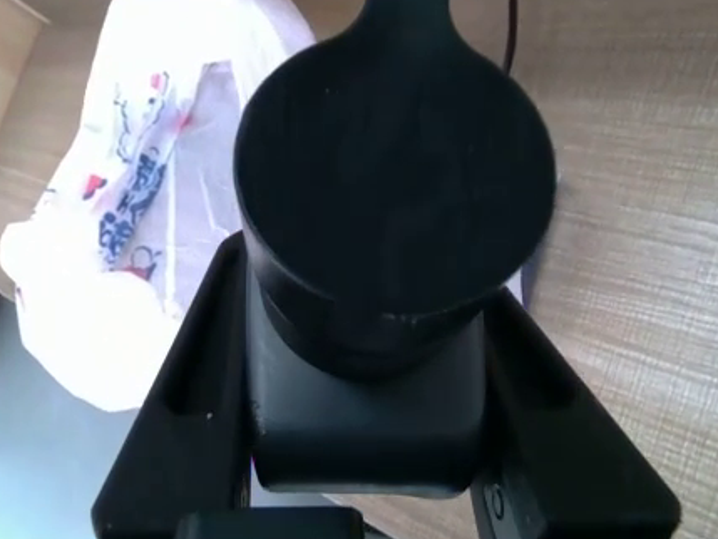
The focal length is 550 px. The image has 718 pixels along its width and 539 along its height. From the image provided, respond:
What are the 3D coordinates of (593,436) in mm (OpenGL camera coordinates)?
(33, -24, -82)

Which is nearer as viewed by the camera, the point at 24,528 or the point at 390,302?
the point at 390,302

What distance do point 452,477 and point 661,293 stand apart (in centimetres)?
23.1

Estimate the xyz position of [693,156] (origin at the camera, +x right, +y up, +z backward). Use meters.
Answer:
(0.160, 0.055, -0.285)

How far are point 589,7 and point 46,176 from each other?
1.700 feet

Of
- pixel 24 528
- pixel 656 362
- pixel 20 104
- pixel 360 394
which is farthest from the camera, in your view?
pixel 24 528

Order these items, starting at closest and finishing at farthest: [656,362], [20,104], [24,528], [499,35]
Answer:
1. [656,362]
2. [499,35]
3. [20,104]
4. [24,528]

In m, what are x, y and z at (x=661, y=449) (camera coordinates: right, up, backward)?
(0.134, -0.081, -0.260)

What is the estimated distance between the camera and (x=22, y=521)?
1.469 meters

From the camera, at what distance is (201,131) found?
18.04 inches

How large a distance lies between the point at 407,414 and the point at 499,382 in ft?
0.057

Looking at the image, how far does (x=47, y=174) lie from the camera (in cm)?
55.0

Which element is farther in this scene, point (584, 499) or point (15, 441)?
point (15, 441)

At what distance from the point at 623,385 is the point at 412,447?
8.88 inches

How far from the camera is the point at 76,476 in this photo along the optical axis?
1.400 m

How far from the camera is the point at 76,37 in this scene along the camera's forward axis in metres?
0.582

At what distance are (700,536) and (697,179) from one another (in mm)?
160

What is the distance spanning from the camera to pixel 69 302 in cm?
29.6

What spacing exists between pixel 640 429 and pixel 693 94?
6.54 inches

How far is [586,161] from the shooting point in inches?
12.11

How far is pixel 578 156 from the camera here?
310 millimetres

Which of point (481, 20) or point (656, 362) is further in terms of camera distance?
point (481, 20)

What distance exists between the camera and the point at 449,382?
8.3 centimetres
